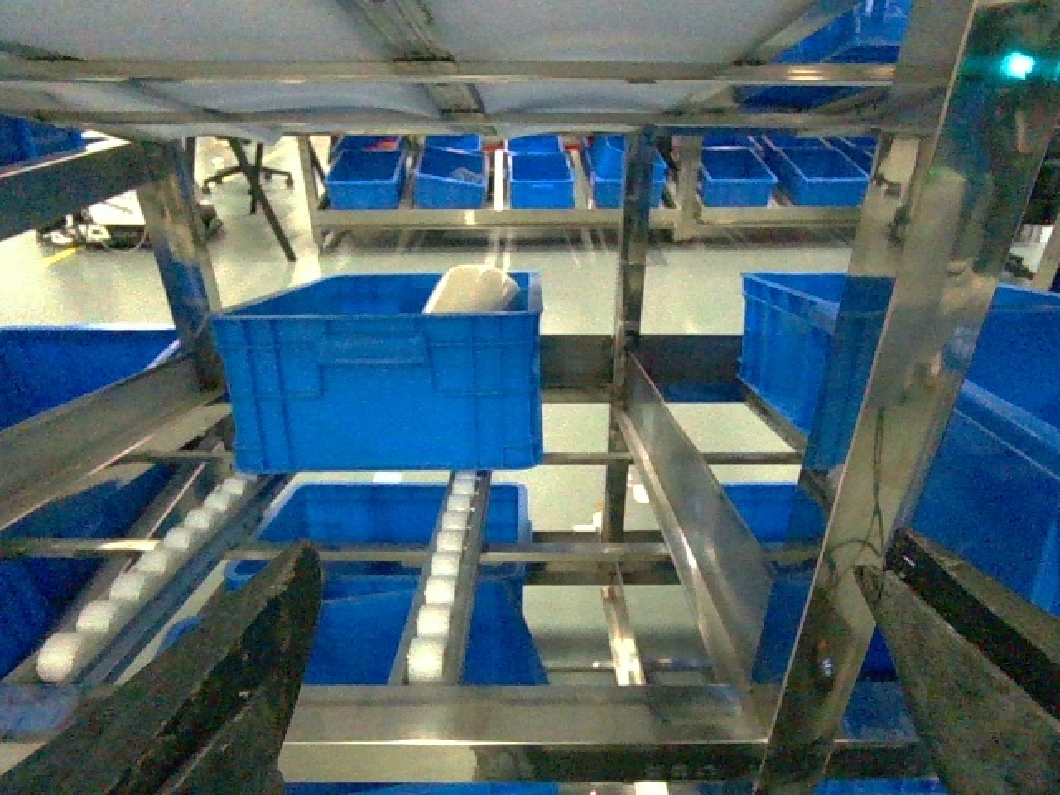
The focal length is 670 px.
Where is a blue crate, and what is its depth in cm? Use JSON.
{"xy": [348, 380], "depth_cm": 64.1}
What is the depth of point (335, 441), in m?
0.664
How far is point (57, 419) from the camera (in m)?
0.724
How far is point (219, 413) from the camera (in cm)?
101.3
